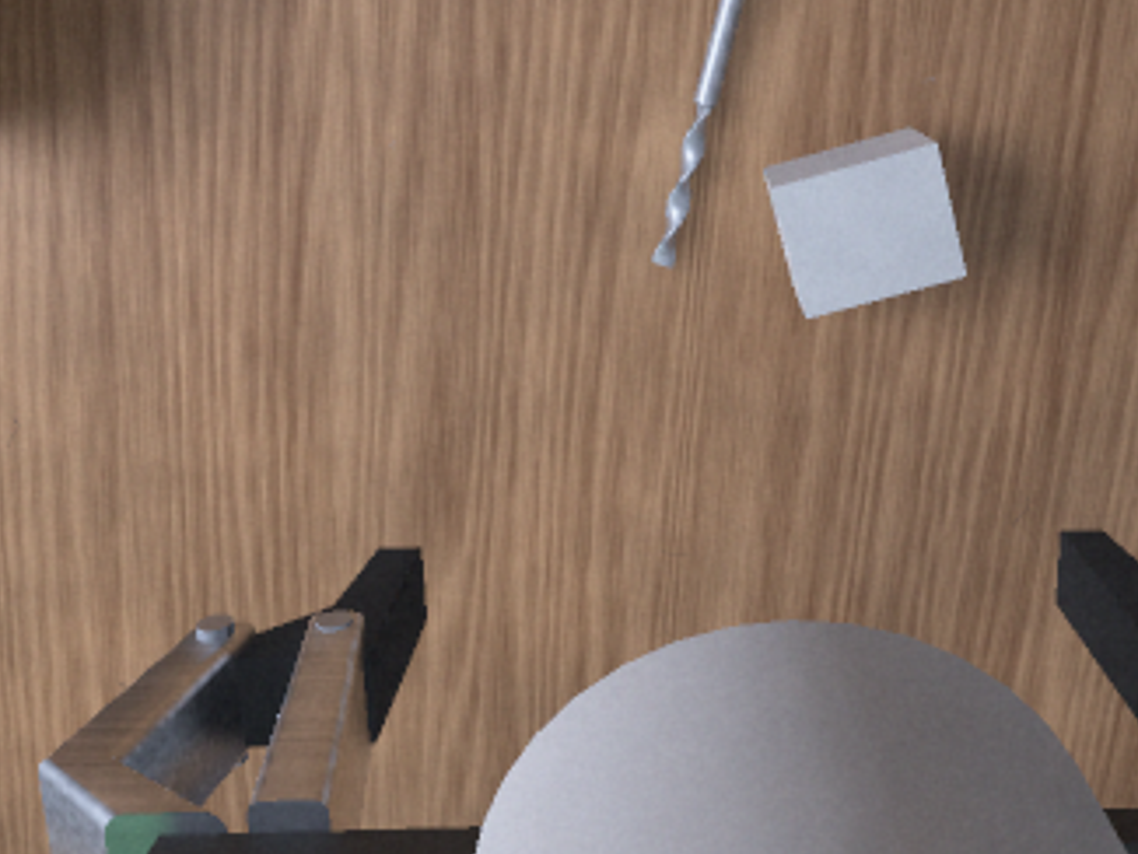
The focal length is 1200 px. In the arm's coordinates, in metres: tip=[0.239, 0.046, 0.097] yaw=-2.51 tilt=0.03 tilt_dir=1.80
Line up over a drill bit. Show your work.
Drill bit: at (705, 103)
Where the gripper would land: (713, 305)
Offset right in the image ~ -0.001 m
Offset up in the image ~ 0.058 m
Image right, in the arm's axes = (cos(yaw), sin(yaw)) = (cos(-2.51), sin(-2.51)) = (-0.807, -0.590)
Image up, in the arm's axes = (-sin(yaw), cos(yaw)) = (0.590, -0.807)
Move = offset right * image right + offset up * image up = -0.001 * (-0.807, -0.590) + 0.058 * (0.590, -0.807) = (0.035, -0.046) m
Goal = tip + move = (0.239, 0.046) + (0.035, -0.046) = (0.274, 0.000) m
Length of the move = sqrt(0.035**2 + (-0.046)**2) = 0.058 m
Already lined up (within 0.02 m)? 0.058 >= 0.02, so no
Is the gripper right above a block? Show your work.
Block: at (866, 222)
Where the gripper would land: (713, 305)
Offset right in the image ~ 0.038 m
Offset up in the image ~ 0.029 m
Image right, in the arm's axes = (cos(yaw), sin(yaw)) = (cos(-2.51), sin(-2.51)) = (-0.807, -0.590)
Image up, in the arm's axes = (-sin(yaw), cos(yaw)) = (0.590, -0.807)
Move = offset right * image right + offset up * image up = 0.038 * (-0.807, -0.590) + 0.029 * (0.590, -0.807) = (-0.014, -0.046) m
Goal = tip + move = (0.239, 0.046) + (-0.014, -0.046) = (0.225, 0.000) m
Length of the move = sqrt((-0.014)**2 + (-0.046)**2) = 0.048 m
Lined up (within 0.02 m)? 0.048 >= 0.02, so no
